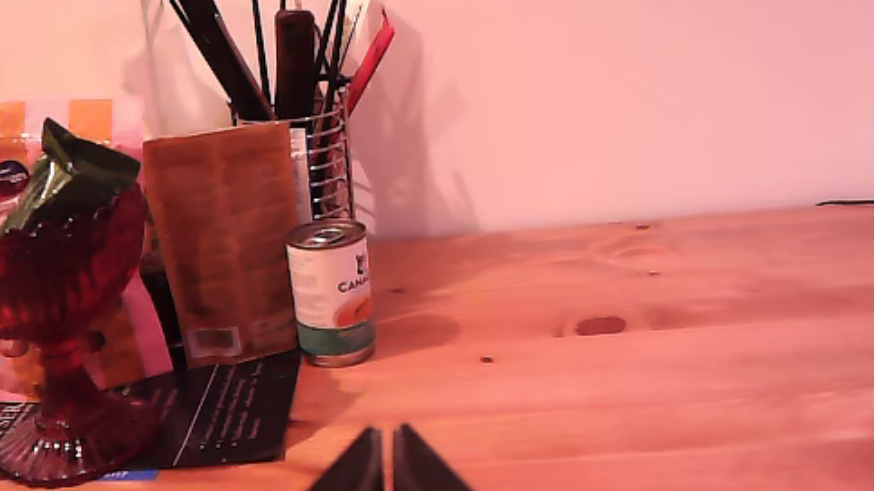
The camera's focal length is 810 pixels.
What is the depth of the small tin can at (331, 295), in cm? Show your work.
Real size ≈ 9.9 cm
Opposite edges: (324, 219), (338, 364)
Size in pixels = √((338 − 324)² + (364 − 219)²) = 146 px
Depth = focal length × real size / size in pixels = 810 × 9.9 / 146 = 54.9 cm
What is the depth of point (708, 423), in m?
0.452
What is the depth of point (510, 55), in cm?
72.2
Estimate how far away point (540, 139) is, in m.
0.748
